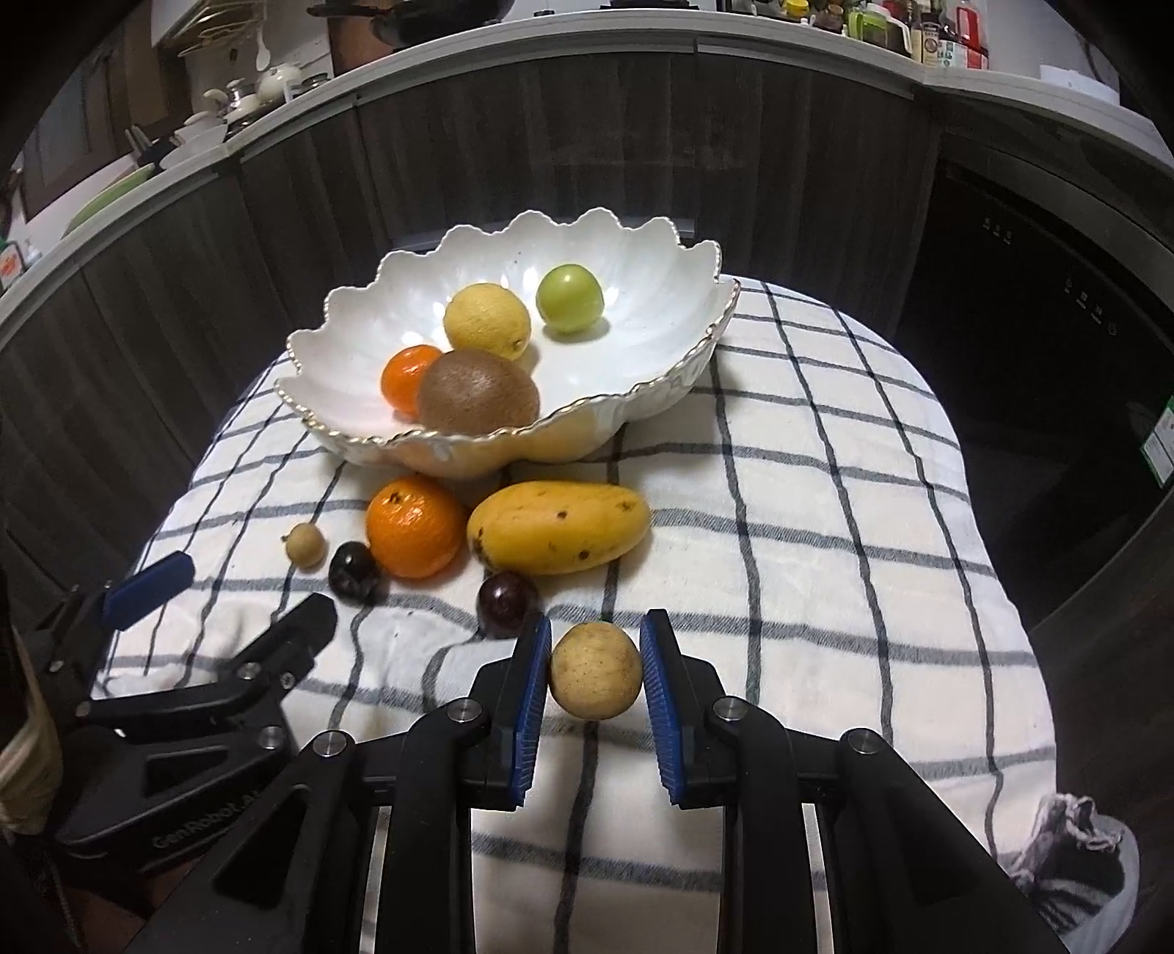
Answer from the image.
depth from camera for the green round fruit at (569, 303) Looks like 0.281 meters.
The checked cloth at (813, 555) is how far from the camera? The camera is 0.195 meters from the checked cloth at (813, 555).
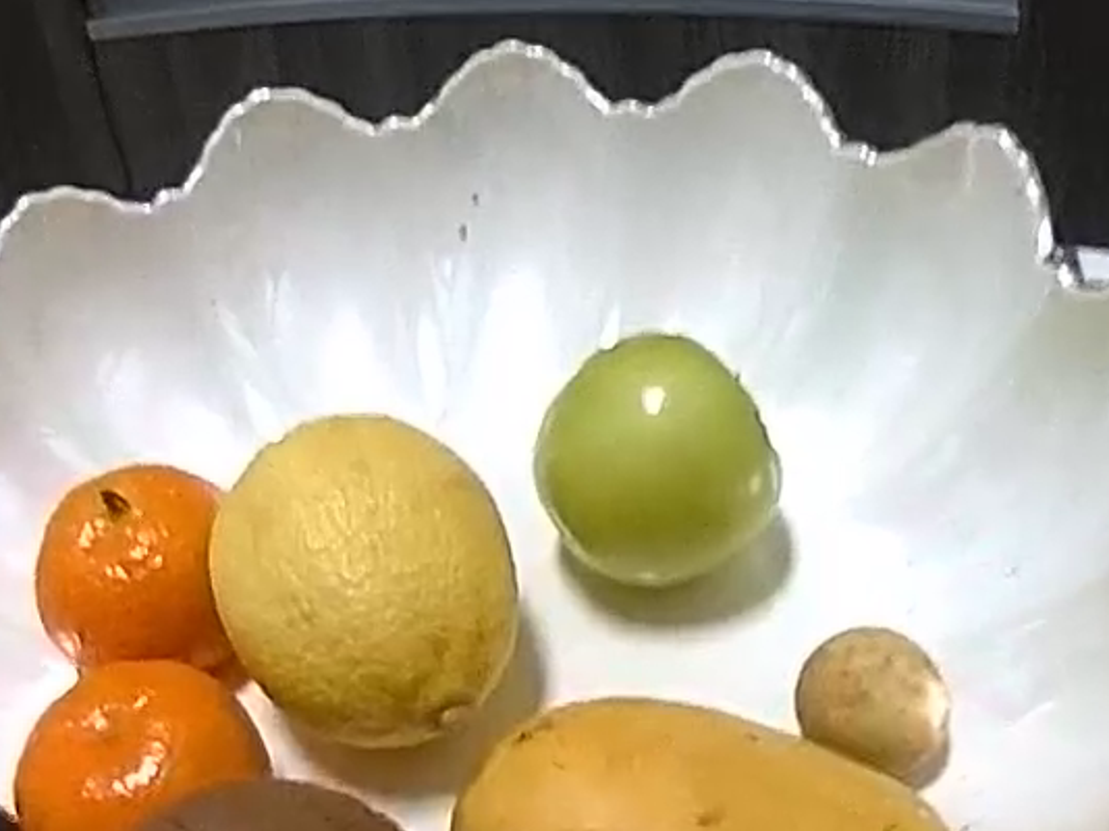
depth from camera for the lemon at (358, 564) Looks like 0.209 meters.
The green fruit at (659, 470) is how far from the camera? The camera is 0.234 meters from the green fruit at (659, 470).
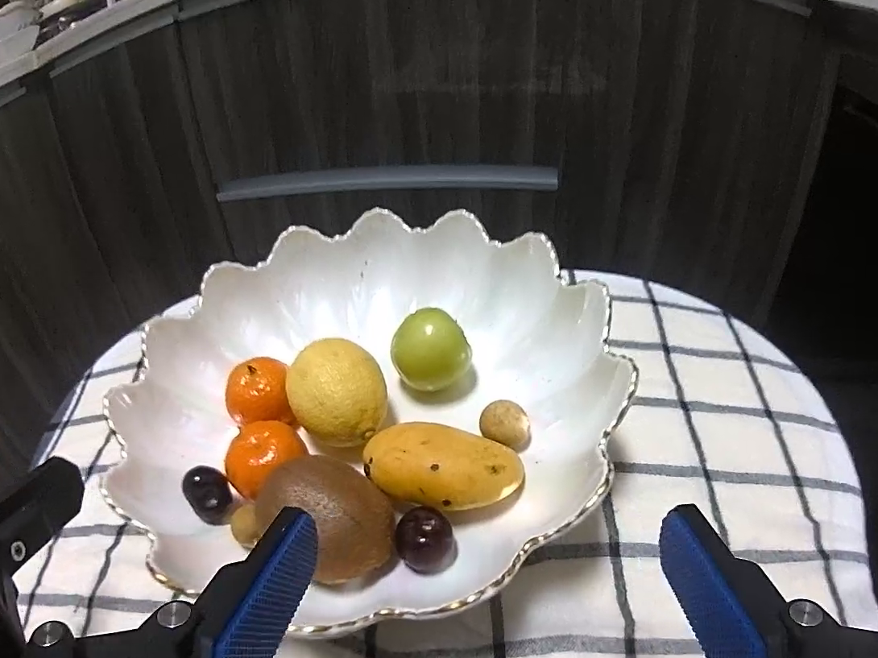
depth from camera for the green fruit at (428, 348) Looks like 0.278 meters.
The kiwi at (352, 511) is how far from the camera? The camera is 0.198 meters from the kiwi at (352, 511).
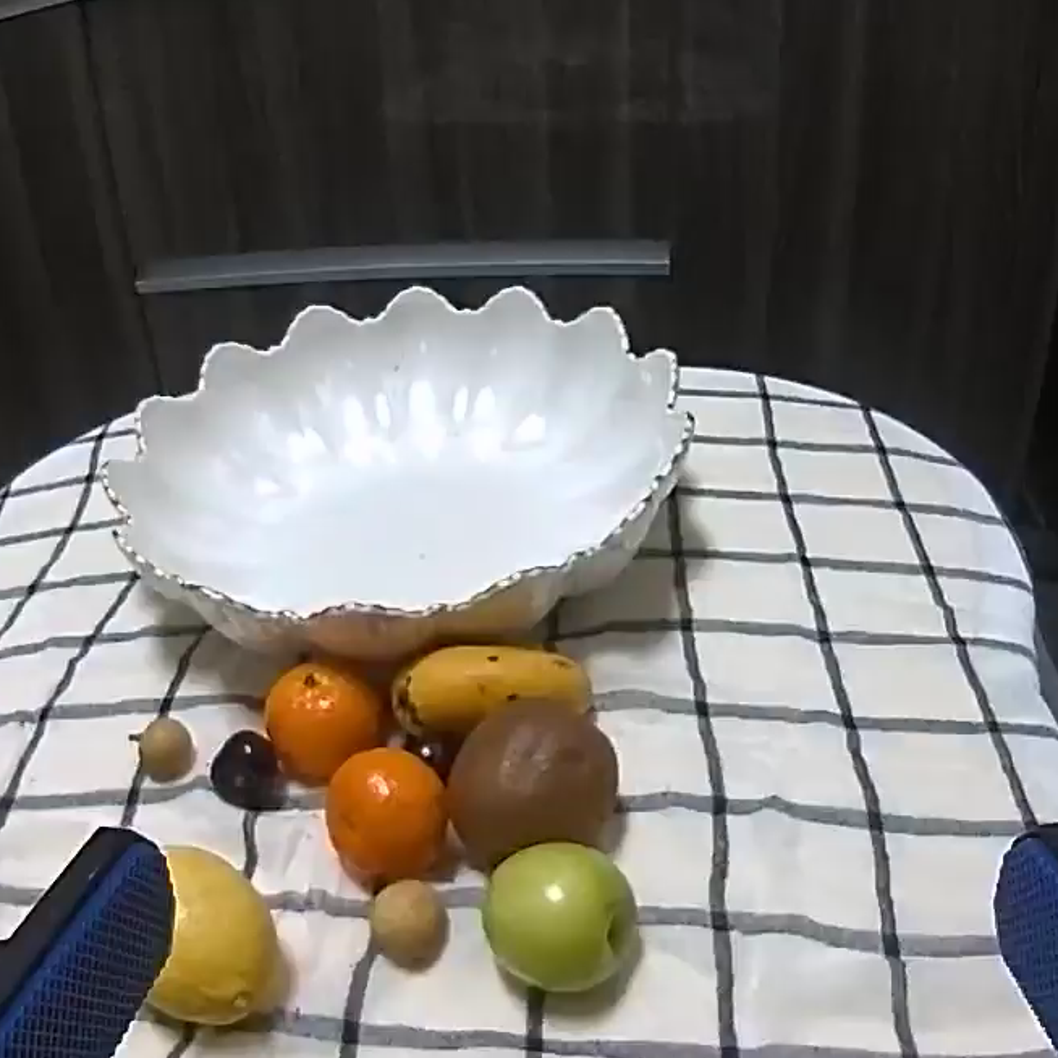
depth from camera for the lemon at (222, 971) Looks like 0.269 meters.
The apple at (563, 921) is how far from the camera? The camera is 0.287 meters from the apple at (563, 921).
